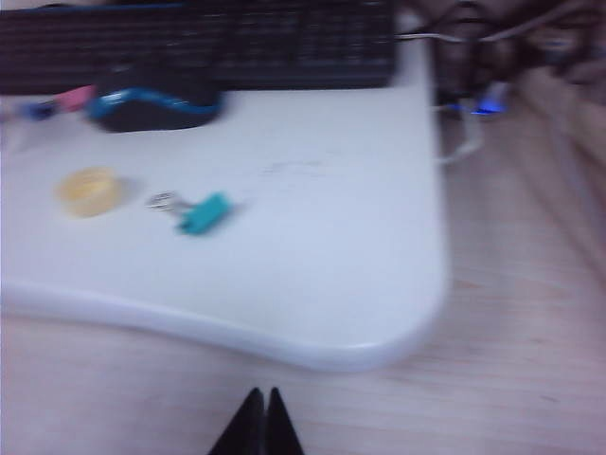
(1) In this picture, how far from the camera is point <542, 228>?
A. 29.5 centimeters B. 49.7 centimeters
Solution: A. 29.5 centimeters
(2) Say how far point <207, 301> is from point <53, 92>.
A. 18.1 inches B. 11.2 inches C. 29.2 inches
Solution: B. 11.2 inches
